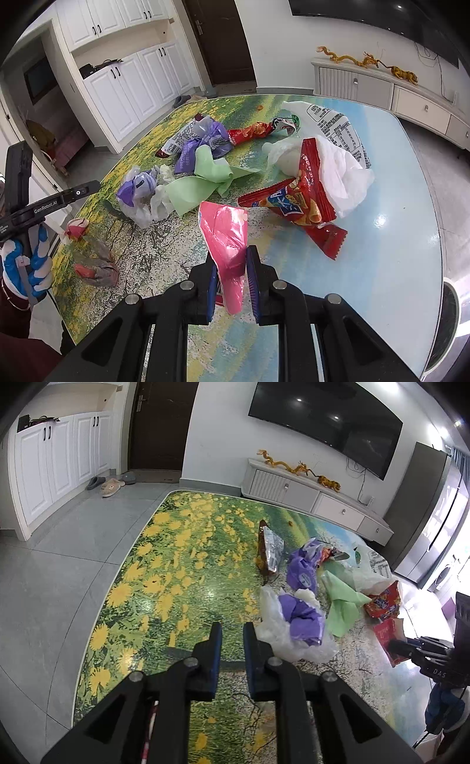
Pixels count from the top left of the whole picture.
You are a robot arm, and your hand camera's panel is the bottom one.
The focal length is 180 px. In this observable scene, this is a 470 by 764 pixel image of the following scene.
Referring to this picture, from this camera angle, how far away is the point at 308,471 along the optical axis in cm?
136.9

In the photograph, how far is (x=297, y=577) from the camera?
0.232m

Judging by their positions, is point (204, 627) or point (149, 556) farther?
point (149, 556)

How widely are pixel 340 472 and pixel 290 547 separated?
1.792 metres

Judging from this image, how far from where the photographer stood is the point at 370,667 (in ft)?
0.572

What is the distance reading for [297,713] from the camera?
1.67 inches

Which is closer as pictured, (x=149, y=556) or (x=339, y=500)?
(x=149, y=556)

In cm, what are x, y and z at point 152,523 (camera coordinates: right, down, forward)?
(-14.1, -10.0, 28.4)

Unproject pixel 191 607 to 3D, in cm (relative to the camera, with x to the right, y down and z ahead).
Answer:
(-4.5, 3.0, 19.2)

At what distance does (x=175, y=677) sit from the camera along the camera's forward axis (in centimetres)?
6.5

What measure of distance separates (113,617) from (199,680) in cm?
14.4

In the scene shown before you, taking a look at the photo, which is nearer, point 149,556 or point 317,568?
point 149,556

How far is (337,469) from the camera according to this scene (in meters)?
1.346

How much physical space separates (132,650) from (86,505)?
5.587 ft

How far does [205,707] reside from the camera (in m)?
0.125

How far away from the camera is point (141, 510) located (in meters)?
1.171

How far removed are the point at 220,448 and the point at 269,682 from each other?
176.7 centimetres
